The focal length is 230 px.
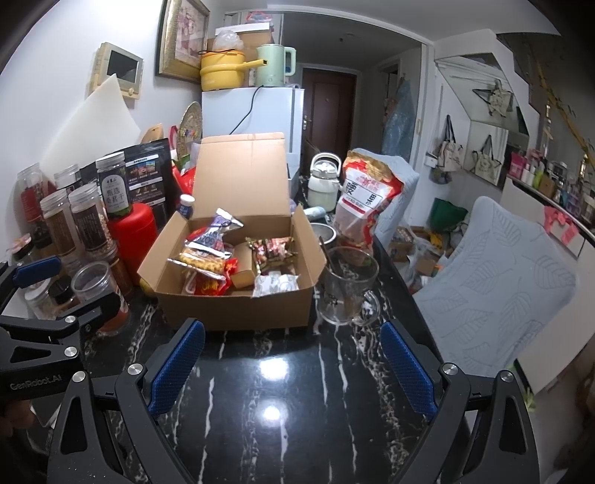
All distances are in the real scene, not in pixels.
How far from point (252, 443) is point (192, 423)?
0.081m

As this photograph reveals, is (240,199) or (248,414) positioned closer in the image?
(248,414)

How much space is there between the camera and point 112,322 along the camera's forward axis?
0.287 m

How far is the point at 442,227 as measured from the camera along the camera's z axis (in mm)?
1888

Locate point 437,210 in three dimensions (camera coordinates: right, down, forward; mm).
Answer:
(1420, -424, 1906)

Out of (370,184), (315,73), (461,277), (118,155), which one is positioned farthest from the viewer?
(315,73)

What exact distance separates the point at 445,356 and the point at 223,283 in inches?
25.22

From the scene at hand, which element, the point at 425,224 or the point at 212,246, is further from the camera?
the point at 425,224

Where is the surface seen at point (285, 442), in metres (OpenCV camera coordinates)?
(-0.009, 0.227, 0.207)

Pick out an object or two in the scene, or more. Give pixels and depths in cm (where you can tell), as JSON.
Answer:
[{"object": "grey chair", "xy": [494, 275]}, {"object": "open cardboard box", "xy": [238, 309], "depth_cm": 31.3}, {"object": "glass mug", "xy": [347, 285]}, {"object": "big red snack bag", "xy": [362, 203], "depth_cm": 45.6}]

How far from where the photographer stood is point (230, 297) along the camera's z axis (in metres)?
0.297

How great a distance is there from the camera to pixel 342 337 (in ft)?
1.148

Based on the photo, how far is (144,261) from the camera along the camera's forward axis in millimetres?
297

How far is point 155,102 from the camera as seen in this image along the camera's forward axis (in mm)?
619

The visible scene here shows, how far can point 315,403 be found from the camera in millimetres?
255

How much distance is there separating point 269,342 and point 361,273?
0.184 m

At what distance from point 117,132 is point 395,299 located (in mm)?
823

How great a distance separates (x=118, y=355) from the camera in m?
0.269
